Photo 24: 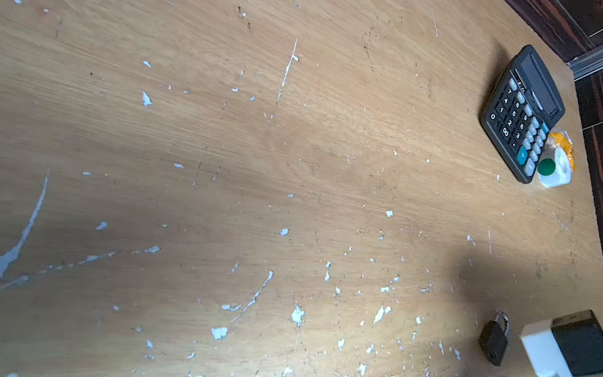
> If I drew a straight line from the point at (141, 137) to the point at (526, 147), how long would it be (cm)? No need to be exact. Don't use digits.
Forty-four centimetres
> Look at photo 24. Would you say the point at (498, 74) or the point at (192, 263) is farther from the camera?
The point at (498, 74)
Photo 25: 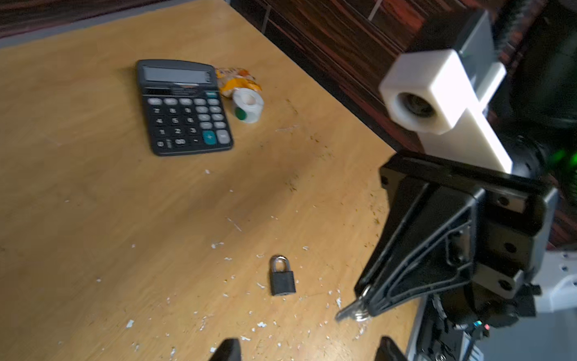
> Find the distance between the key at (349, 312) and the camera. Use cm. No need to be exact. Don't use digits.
Fifteen centimetres
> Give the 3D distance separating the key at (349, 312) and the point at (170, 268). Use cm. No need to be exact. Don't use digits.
Twenty-six centimetres
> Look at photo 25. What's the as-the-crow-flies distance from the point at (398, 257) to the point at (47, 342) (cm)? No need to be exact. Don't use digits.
Thirty-three centimetres
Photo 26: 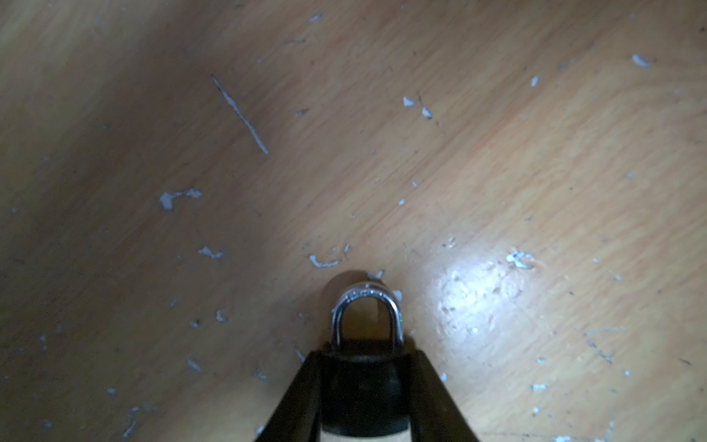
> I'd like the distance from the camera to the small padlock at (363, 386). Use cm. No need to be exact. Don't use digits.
Eight centimetres
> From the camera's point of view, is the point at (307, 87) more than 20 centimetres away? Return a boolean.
False
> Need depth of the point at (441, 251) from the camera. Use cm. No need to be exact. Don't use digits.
Nine centimetres
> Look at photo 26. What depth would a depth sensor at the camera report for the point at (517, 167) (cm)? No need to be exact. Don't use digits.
Nine centimetres
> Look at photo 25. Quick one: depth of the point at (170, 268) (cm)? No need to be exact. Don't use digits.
Thirty-four centimetres
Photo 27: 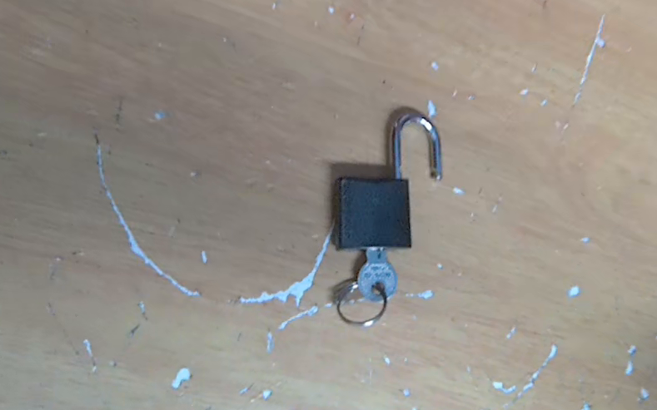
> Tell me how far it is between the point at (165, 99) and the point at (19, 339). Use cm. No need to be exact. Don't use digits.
Nine centimetres
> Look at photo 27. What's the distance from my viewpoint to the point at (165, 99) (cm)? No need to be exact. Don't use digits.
Twenty-three centimetres
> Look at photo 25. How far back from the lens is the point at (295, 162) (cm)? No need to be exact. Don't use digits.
Fifty centimetres
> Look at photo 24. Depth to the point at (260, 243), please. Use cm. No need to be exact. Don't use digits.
Twenty centimetres
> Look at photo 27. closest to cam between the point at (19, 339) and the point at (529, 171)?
The point at (19, 339)
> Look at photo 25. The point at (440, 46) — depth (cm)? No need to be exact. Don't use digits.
Twelve centimetres
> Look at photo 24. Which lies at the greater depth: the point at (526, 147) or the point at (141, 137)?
The point at (526, 147)
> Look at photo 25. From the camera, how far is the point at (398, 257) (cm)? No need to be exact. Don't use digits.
Fifteen centimetres
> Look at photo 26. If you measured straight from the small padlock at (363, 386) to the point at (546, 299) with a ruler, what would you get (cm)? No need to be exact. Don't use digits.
Seven centimetres
